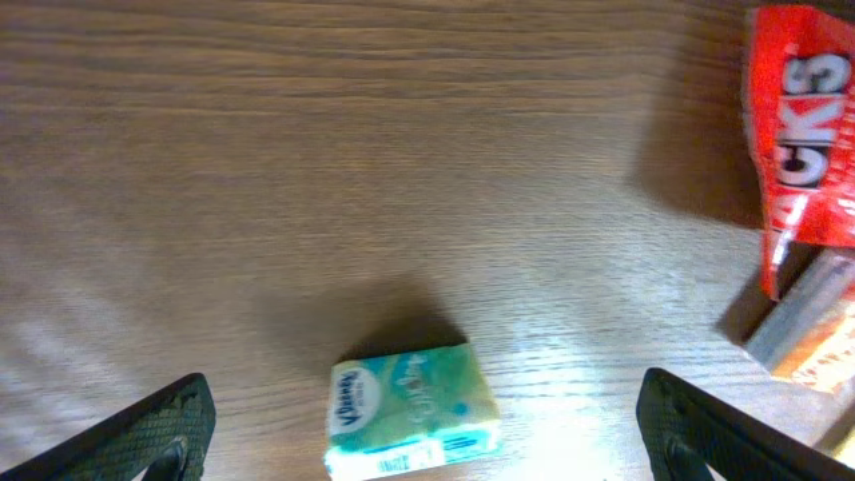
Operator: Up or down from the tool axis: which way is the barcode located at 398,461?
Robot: down
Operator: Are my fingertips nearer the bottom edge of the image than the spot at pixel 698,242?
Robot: yes
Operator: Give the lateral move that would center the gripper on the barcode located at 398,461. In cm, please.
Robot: left 1.2cm
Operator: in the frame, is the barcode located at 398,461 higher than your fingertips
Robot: no
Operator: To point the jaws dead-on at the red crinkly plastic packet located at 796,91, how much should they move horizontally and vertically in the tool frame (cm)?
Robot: right 14.8cm; up 5.1cm
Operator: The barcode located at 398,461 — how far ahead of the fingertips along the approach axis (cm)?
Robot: ~5.2cm
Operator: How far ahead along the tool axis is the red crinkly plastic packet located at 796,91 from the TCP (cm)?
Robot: ~11.1cm
